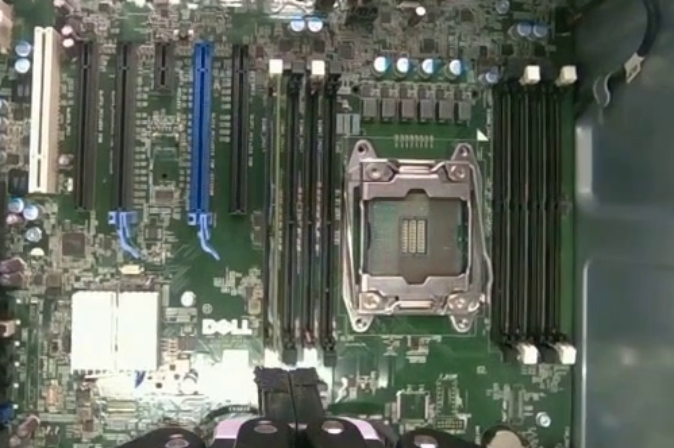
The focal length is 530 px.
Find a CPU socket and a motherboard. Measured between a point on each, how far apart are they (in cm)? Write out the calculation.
CPU socket: pixel (415, 257), depth ≈ 28.9 cm
Motherboard: pixel (280, 168), depth ≈ 28.9 cm
Gap across the image ≈ 8.8 cm
Depth gap = 28.9 − 28.9 = 0.0 cm
Distance = √(gap across the image² + depth gap²) = √(8.8² + 0.0²) = 8.8 cm
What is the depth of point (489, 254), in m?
0.292
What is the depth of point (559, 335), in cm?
28.3
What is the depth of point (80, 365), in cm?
27.4
